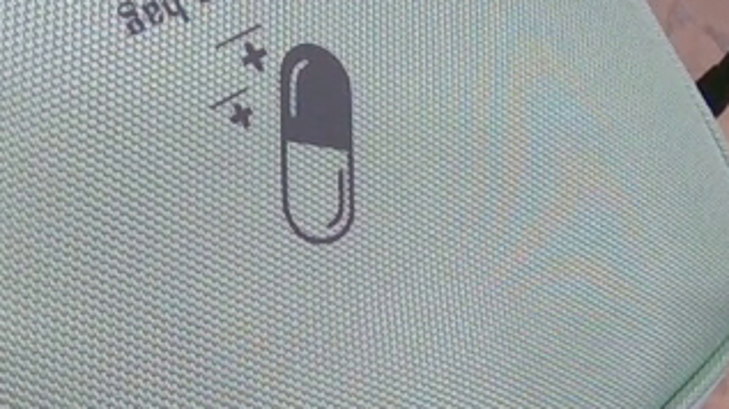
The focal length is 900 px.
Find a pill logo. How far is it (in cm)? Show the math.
Location: (316, 134)
Edge pixels: (313, 44), (320, 241)
Apparent span = √((320 − 313)² + (241 − 44)²) = 197 px
Physical span ≈ 3.9 cm
Depth = focal length × physical span / apparent span = 900 × 3.9 / 197 = 17.8 cm
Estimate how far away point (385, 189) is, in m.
0.178
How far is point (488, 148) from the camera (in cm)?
19.4
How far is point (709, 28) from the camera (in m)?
0.441
